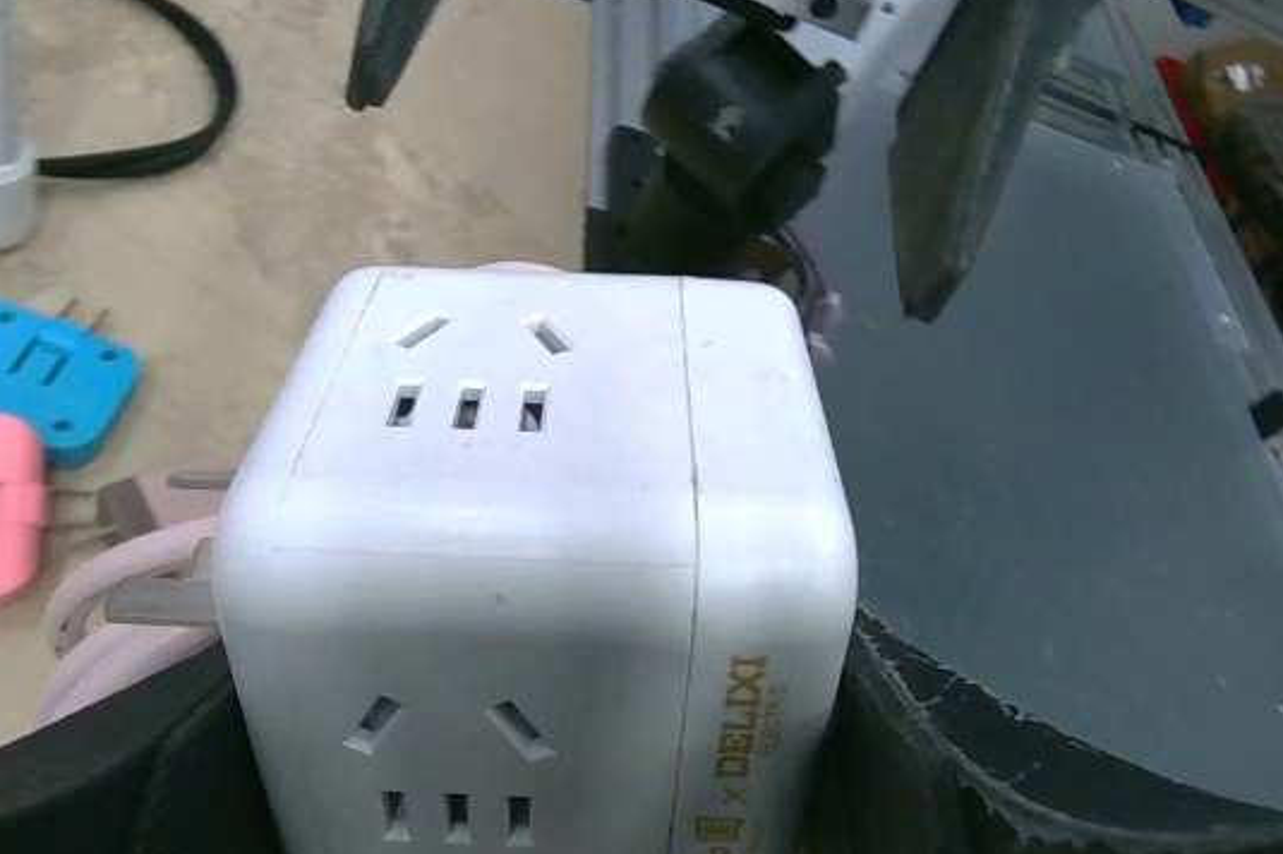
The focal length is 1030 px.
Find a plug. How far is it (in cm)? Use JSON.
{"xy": [538, 567], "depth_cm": 8.8}
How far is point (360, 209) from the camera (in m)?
0.518
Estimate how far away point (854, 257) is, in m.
0.651
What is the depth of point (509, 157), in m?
0.586
